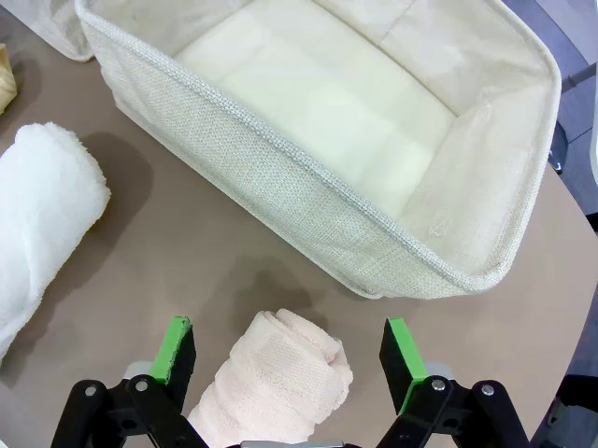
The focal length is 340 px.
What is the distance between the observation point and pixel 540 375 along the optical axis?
290mm

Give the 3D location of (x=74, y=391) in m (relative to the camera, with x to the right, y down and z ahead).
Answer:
(-0.066, 0.048, 0.077)

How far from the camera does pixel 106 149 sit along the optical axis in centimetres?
23.1

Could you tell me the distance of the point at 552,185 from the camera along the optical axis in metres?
0.32

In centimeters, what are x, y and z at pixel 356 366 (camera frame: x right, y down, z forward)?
(4.5, 10.6, 25.1)

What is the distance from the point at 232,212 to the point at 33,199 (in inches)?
5.46

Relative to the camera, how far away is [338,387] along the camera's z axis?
189 millimetres

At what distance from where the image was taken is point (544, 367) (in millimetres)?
291

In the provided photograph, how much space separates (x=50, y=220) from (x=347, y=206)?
0.17m

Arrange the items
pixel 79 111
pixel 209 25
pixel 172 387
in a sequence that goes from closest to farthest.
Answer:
1. pixel 172 387
2. pixel 79 111
3. pixel 209 25

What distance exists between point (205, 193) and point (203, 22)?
15.2 cm

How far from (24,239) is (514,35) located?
1.201 feet

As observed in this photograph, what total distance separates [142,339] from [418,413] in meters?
0.21

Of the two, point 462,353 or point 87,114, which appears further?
point 462,353

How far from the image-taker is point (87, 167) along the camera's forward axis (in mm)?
176

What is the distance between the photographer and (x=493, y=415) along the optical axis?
76 mm

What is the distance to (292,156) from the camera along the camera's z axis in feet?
0.44

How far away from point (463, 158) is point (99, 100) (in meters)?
0.29

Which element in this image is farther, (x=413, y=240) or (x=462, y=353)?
(x=462, y=353)

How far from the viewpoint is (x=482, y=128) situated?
0.783 ft

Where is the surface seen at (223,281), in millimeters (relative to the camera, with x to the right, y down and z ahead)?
(-54, 36, 239)

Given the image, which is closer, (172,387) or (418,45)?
(172,387)

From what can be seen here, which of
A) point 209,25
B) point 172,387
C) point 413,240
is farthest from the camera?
point 209,25
